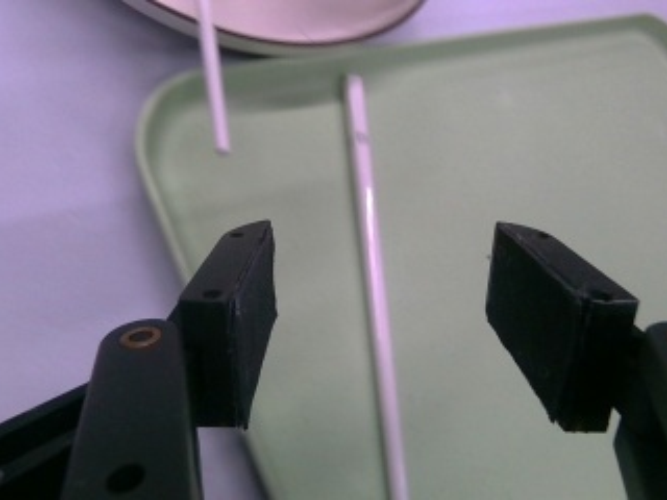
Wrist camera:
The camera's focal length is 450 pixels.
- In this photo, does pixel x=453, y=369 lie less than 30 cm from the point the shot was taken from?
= Yes.
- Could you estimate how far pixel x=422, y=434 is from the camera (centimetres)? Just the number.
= 16.4
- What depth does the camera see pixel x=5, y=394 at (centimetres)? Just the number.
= 12.6
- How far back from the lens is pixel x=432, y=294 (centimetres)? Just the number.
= 18.4
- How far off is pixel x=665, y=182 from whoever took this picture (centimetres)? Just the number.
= 27.6
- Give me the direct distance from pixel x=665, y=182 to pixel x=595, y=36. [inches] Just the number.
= 4.1
